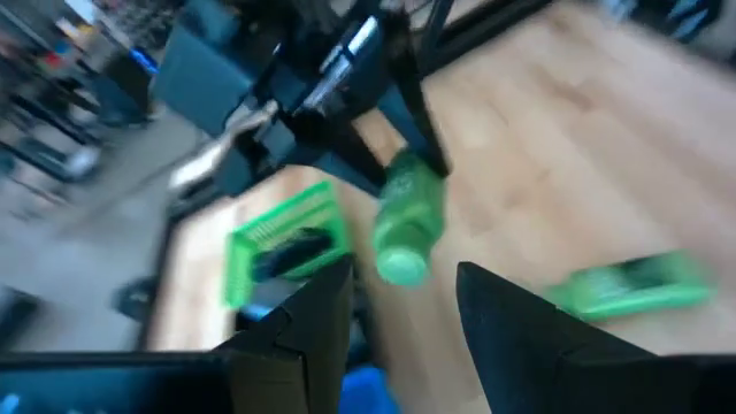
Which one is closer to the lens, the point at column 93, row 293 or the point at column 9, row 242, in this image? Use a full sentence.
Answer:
From the camera's viewpoint, the closer of the point at column 93, row 293 and the point at column 9, row 242 is the point at column 93, row 293.
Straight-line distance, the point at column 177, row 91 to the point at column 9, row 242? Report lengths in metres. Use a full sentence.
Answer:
The distance separating the point at column 177, row 91 and the point at column 9, row 242 is roughly 5.064 meters.
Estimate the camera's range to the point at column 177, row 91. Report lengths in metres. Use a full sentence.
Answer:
In camera coordinates, the point at column 177, row 91 has a depth of 0.148 meters.
